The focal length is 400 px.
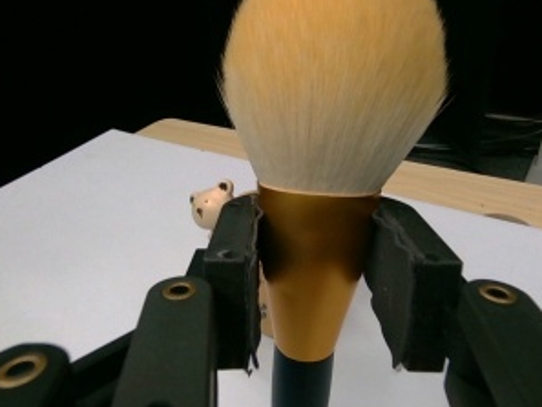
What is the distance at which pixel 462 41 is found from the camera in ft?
4.220

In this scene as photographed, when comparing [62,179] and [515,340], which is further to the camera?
[62,179]

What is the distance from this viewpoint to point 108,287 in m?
0.335

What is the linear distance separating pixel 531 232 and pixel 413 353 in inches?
11.56

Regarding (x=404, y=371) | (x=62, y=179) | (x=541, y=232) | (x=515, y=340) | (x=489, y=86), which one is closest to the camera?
(x=515, y=340)

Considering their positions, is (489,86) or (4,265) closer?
(4,265)

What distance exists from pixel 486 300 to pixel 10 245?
45.9cm

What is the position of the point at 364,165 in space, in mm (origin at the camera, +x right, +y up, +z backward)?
(18, 8, -78)

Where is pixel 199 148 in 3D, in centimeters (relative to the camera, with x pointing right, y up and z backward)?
(-10.1, 7.8, -56.3)

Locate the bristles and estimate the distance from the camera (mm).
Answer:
[334,79], 70 mm

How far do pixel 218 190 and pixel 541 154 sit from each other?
1.597 meters

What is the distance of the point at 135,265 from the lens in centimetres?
35.2

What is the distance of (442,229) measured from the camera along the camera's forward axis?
327mm

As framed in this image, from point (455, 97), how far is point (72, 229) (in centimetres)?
141.2

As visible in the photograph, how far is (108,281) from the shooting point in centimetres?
34.0

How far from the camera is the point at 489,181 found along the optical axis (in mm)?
404

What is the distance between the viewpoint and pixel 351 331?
0.261 meters

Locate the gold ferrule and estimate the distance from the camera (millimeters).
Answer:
[314, 269], 89 millimeters

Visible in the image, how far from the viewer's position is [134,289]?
12.91 inches
